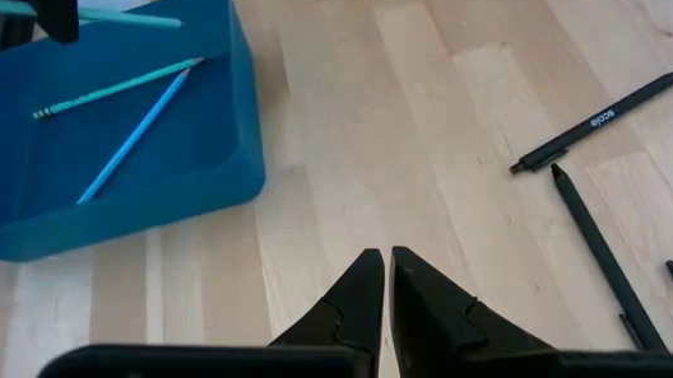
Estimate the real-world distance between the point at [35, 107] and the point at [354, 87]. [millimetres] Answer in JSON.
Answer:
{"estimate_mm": 325}
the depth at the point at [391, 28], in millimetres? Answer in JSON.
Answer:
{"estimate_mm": 376}
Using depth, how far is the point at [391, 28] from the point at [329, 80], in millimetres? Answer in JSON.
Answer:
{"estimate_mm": 77}
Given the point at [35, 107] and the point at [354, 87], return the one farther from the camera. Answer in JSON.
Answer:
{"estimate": "point at [35, 107]"}
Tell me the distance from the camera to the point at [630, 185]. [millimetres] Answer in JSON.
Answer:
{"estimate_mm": 268}
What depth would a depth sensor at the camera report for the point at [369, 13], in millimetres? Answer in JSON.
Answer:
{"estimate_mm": 391}
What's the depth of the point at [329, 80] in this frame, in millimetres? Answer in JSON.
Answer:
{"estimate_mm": 367}
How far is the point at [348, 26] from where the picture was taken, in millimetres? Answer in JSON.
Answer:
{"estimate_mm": 390}
